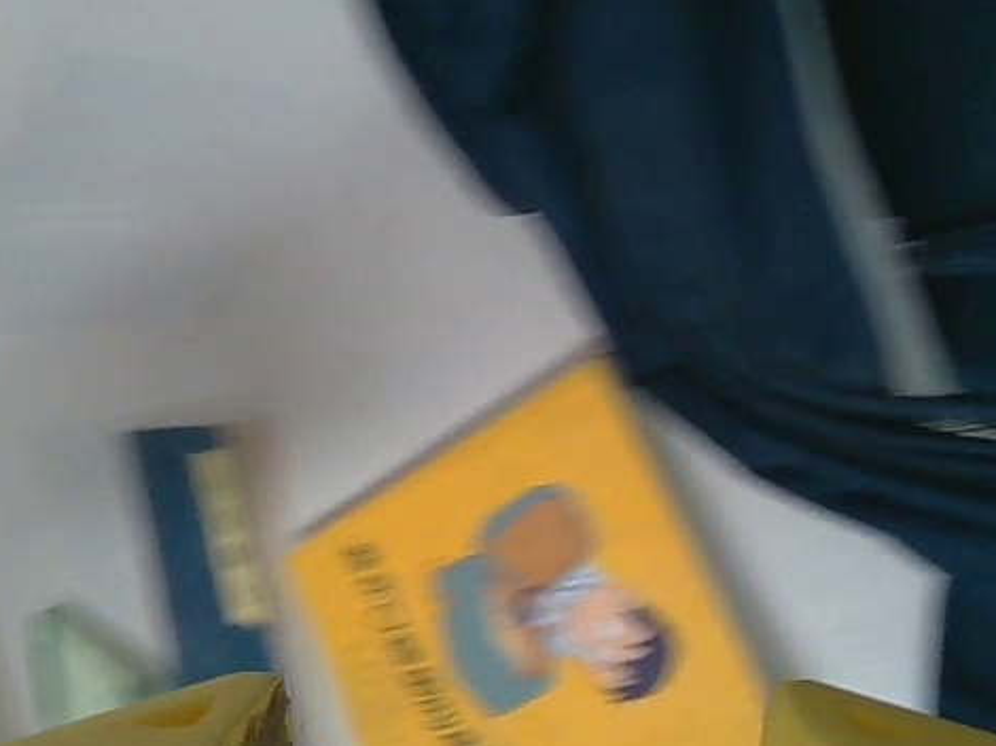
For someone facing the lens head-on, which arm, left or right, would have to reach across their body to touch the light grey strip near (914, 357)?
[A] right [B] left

A

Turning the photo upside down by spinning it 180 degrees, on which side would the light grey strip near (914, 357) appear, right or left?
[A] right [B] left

B

